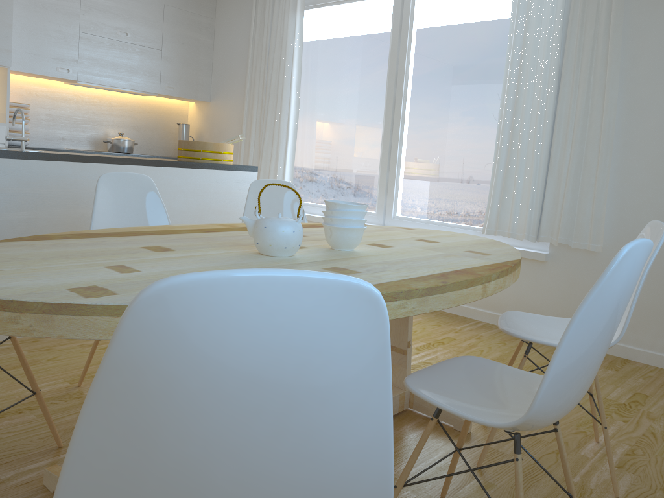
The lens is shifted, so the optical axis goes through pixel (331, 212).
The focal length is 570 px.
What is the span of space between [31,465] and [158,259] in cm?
88

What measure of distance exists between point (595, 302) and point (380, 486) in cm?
66

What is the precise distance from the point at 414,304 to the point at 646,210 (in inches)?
99.5

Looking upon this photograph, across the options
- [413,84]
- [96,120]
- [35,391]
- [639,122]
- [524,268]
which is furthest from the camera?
[96,120]

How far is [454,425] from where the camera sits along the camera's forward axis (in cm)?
227

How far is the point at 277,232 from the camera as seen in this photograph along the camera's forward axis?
164cm

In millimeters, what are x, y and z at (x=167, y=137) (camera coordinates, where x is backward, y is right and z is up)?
(-6132, -1756, 808)

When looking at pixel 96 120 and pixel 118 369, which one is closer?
pixel 118 369

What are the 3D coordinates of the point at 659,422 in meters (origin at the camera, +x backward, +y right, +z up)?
(-2.50, 1.42, -0.91)

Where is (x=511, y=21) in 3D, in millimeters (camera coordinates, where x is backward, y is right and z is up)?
(-3810, 1195, 1273)

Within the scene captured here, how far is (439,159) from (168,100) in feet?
10.5

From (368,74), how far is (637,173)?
88.0 inches

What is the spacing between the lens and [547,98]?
141 inches

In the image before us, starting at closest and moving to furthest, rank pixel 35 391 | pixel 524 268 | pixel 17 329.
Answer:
pixel 17 329 < pixel 35 391 < pixel 524 268

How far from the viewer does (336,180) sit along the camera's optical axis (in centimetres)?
500

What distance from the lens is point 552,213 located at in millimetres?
3585

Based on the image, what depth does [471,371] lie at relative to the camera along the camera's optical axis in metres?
1.60

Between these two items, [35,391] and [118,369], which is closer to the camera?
[118,369]

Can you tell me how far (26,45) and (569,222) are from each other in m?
4.31

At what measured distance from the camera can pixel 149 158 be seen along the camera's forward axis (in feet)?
12.1

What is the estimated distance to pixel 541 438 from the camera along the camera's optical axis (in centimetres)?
226

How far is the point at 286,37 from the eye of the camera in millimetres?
5149
